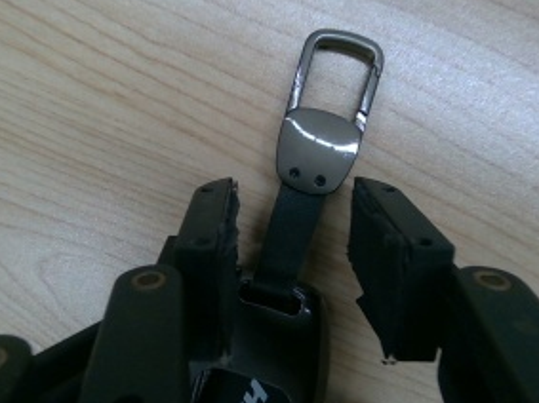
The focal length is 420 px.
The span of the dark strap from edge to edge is 10 millimeters.
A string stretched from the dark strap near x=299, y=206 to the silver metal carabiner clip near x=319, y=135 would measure 21 millimeters.
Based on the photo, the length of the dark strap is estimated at 24 millimeters.
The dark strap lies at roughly 95 millimeters from the camera.
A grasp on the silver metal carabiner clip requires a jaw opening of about 22 millimeters.
